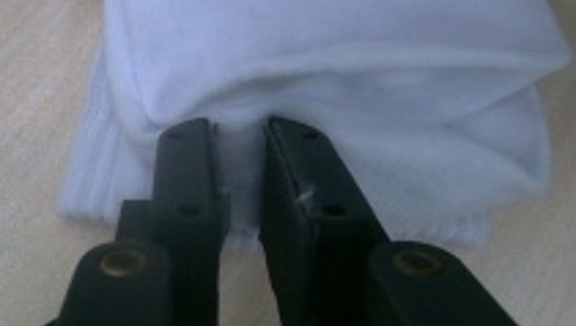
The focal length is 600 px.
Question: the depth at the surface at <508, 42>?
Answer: About 11.8 centimeters

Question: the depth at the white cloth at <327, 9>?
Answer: About 11.0 centimeters

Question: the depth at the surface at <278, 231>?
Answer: About 8.2 centimeters

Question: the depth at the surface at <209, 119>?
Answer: About 10.2 centimeters

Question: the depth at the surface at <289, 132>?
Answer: About 9.0 centimeters

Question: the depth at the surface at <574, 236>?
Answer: About 15.0 centimeters

